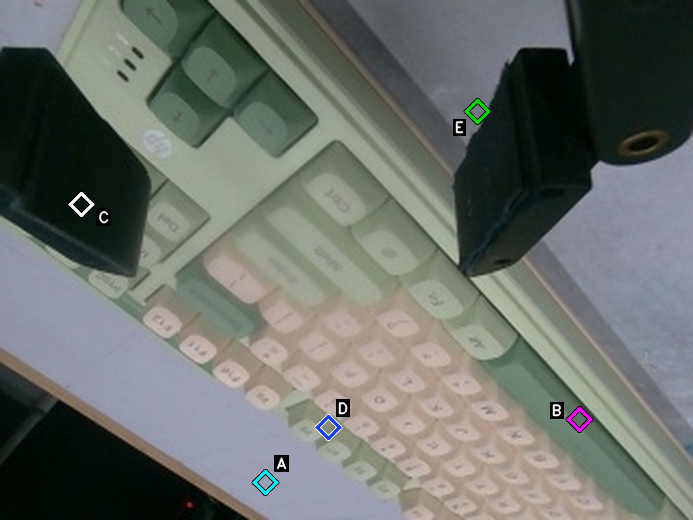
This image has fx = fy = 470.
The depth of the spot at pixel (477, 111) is 5.5 in.
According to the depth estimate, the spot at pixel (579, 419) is 7.1 in from the camera.
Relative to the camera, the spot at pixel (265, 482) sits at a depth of 15.6 in.
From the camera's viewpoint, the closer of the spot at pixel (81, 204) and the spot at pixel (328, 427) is the spot at pixel (81, 204).
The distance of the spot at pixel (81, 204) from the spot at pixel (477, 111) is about 4.3 in.
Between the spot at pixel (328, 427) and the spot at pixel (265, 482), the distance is 8.4 in.
